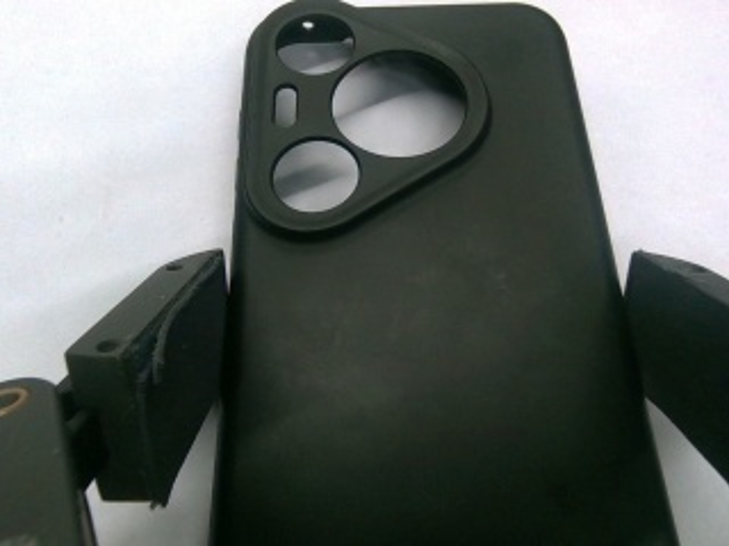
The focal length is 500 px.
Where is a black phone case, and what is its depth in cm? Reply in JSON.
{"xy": [436, 424], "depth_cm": 7.8}
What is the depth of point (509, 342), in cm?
8.2
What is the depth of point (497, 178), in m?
0.092
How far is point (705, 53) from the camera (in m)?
0.127
